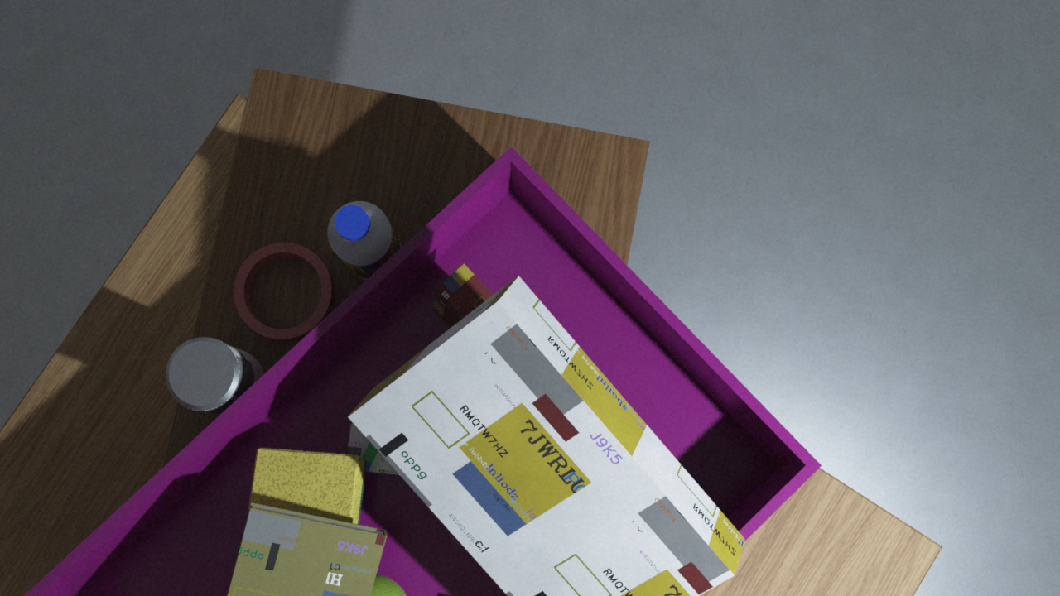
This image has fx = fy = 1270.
Input: What's the straight distance from the can near (x=210, y=374) over to the sponge near (x=310, y=483) in centimetres? Reply in plain English.
Output: Close to 13.4 centimeters.
Input: What distance is the point at (x=183, y=101) from the camera at in centimetres? Reply in plain English.
Output: Somewhere near 198.0 centimeters.
Input: So how far away from us is the can near (x=210, y=374) in this picture in centimetres? Reply in plain English.
Output: About 113.3 centimeters from the camera.
Input: Estimate the camera's range to the point at (x=592, y=257). Give it in centimetres. Reply in plain English.
Output: Somewhere near 119.9 centimeters.
Input: What's the distance from my viewpoint to the bottle near (x=362, y=237) in centimetres? Reply in plain English.
Output: Estimated at 112.5 centimeters.
Input: Looking at this photo, is the point at (x=549, y=40) or the sponge near (x=310, y=483) farther from where the picture was taken? Reply in plain English.
Output: The point at (x=549, y=40).
Input: What is the depth value of the point at (x=385, y=229) in centimetres? Reply in plain English.
Output: It's about 115.7 centimeters away.
